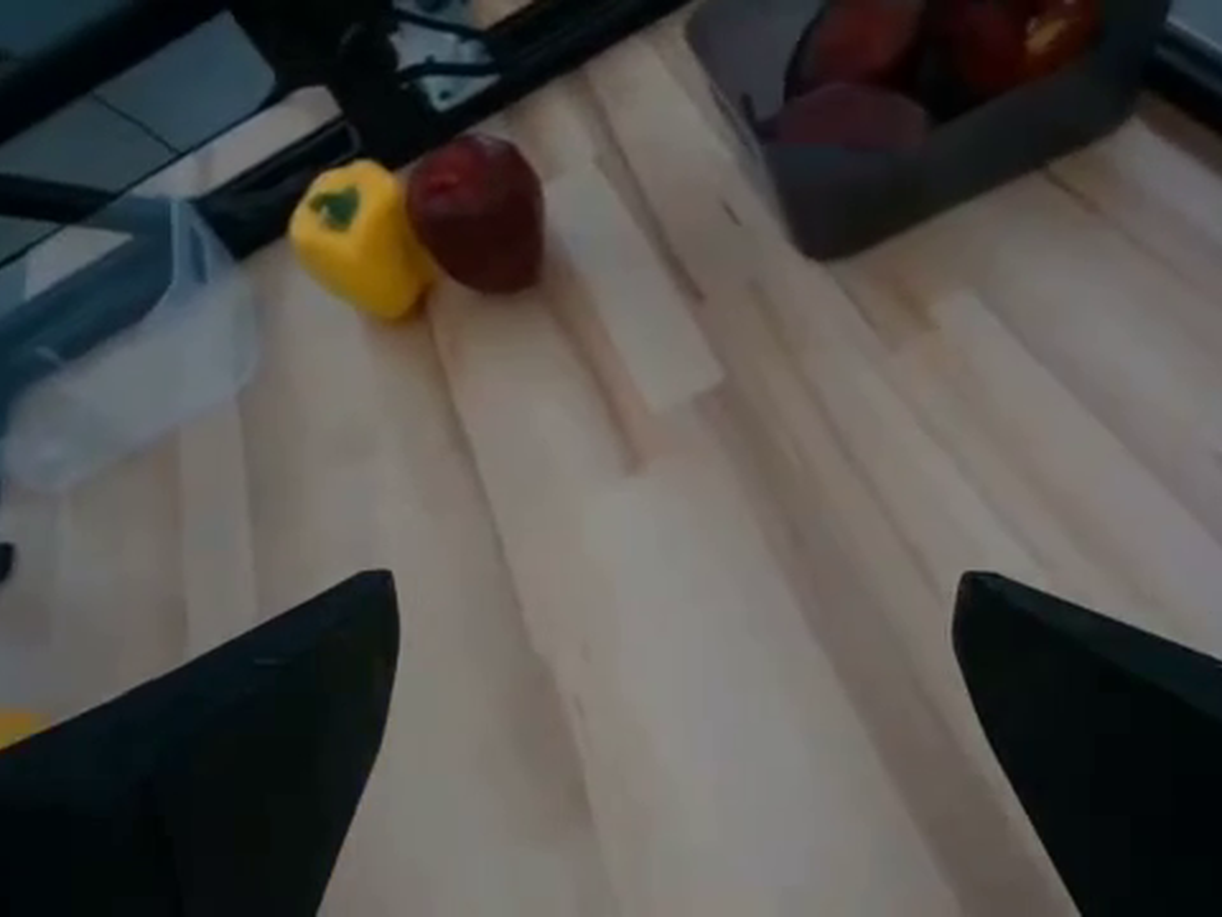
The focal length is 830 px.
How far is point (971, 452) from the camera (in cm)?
34.6
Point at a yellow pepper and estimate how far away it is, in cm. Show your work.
Location: (360, 253)
Edges: (329, 171), (388, 320)
Apparent size = √((388 - 329)² + (320 - 171)²) = 160 px
Real size ≈ 9.0 cm
Distance from the camera = focal length × real size / apparent size = 830 × 9.0 / 160 = 46.7 cm
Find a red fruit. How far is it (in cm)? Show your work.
Location: (474, 182)
Edges: (476, 136), (476, 289)
Apparent size = 289 - 136 = 153 px
Real size ≈ 8.0 cm
Distance from the camera = focal length × real size / apparent size = 830 × 8.0 / 153 = 43.4 cm
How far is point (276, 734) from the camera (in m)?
0.07
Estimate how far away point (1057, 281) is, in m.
0.37
